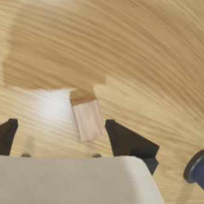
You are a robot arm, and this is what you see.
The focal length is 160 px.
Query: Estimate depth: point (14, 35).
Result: The camera is 6.6 inches from point (14, 35).
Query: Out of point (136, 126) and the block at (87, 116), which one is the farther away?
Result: Point (136, 126), I'd say.
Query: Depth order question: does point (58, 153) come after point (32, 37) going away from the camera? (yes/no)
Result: yes
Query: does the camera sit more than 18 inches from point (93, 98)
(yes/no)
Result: no
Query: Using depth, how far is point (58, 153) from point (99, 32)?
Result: 7.2 inches
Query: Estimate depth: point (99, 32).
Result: About 7.8 inches from the camera.
